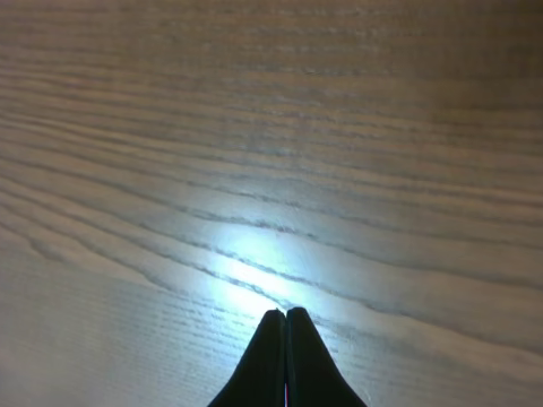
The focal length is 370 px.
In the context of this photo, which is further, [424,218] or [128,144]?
[128,144]

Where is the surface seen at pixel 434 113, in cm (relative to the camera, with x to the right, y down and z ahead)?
(6.8, -3.7, 14.9)

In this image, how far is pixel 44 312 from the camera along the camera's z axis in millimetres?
264

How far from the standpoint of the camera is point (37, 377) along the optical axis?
0.938 feet

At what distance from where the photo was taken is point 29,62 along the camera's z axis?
211 millimetres

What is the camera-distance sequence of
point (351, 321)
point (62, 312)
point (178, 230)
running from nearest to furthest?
point (351, 321) → point (178, 230) → point (62, 312)

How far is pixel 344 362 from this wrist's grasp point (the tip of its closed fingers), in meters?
0.12

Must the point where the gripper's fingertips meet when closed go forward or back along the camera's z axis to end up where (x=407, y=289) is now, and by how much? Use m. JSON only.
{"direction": "forward", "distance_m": 0.077}

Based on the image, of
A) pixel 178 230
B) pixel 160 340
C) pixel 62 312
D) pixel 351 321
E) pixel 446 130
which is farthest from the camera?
pixel 62 312

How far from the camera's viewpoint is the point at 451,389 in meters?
0.18

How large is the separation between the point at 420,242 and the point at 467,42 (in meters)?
0.09

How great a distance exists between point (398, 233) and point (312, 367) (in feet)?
0.38

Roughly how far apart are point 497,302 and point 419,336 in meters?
0.04

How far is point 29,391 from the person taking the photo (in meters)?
0.29

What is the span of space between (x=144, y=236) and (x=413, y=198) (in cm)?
14.9

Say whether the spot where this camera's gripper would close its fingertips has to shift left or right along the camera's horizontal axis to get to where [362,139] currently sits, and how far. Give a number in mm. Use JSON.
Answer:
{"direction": "right", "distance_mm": 38}

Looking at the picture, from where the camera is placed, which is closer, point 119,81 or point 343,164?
point 343,164

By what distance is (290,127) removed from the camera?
0.17m

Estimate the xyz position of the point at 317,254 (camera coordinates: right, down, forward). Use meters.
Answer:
(0.023, 0.026, 0.183)

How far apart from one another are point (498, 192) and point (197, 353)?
186 millimetres

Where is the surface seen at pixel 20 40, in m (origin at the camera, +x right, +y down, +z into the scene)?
(-0.142, -0.093, 0.210)

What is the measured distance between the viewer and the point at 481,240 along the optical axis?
0.510 feet

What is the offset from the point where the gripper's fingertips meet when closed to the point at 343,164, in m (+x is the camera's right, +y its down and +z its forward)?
(0.031, -0.052, 0.072)

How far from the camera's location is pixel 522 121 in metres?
0.14

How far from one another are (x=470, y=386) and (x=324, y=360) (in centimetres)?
15.1

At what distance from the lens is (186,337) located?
225 millimetres

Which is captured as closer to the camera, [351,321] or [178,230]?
[351,321]
